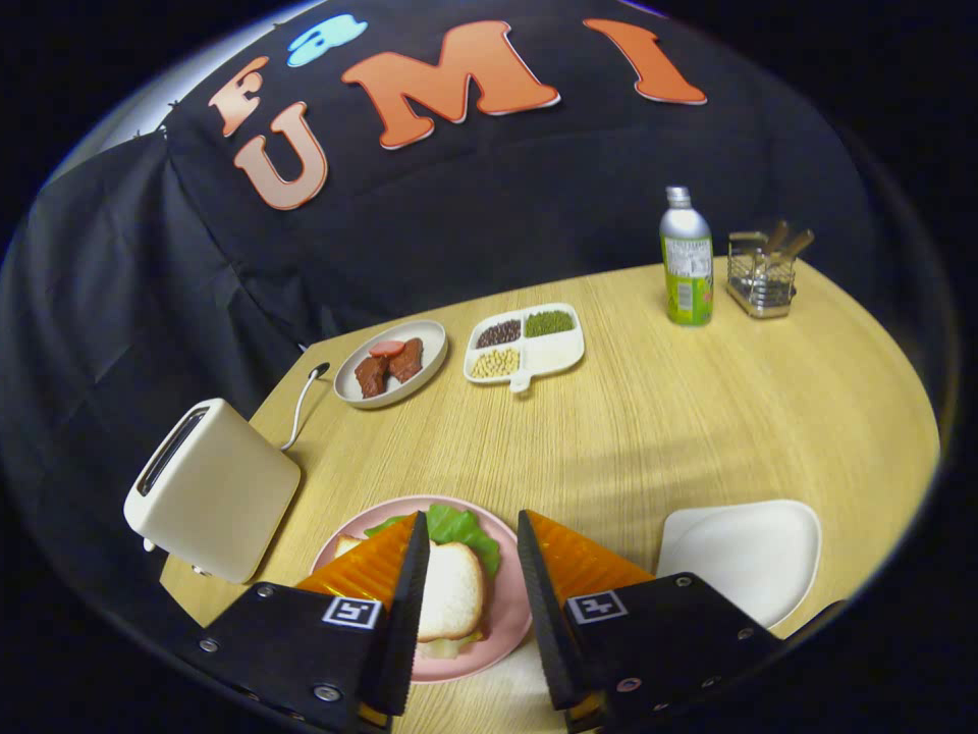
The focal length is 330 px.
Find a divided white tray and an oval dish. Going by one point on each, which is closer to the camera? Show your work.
Divided white tray: pixel (525, 347), depth ≈ 42.2 cm
Oval dish: pixel (392, 364), depth ≈ 50.7 cm
Comparison: 42.2 < 50.7
Answer: divided white tray
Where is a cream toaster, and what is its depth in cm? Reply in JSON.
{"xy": [211, 489], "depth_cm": 24.9}
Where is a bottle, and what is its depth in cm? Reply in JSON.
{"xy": [686, 260], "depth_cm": 29.0}
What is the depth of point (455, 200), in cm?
57.9
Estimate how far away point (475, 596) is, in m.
0.177
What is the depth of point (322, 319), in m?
0.965
